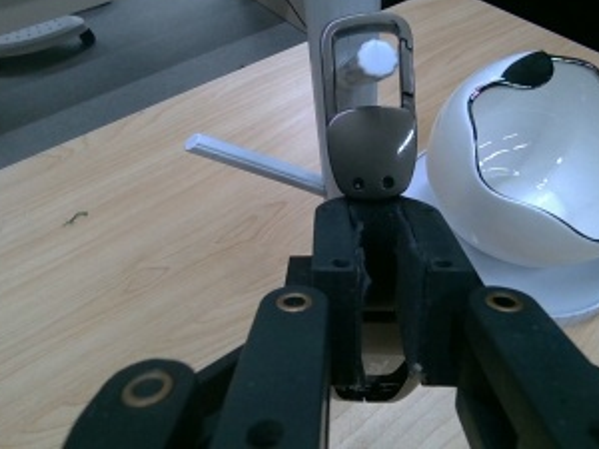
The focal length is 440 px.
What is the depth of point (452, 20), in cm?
51.4
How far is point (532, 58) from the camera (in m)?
0.25
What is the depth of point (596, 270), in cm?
27.8
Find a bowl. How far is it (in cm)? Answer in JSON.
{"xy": [546, 148], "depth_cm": 30.5}
